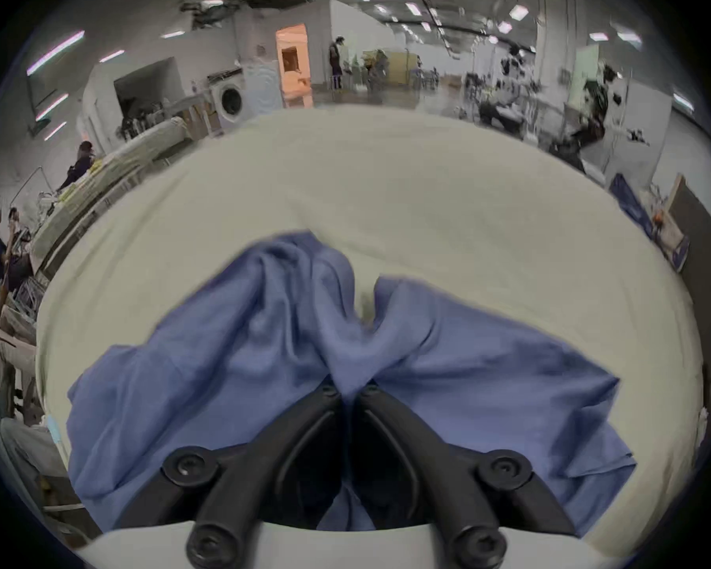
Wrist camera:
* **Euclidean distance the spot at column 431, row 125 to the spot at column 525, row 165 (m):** 0.261
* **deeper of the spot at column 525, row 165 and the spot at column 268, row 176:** spot at column 525, row 165
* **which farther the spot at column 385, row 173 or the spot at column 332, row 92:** spot at column 332, row 92
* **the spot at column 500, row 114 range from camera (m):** 2.306
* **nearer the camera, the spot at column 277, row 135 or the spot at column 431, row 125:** spot at column 277, row 135
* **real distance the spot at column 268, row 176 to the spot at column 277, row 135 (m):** 0.204
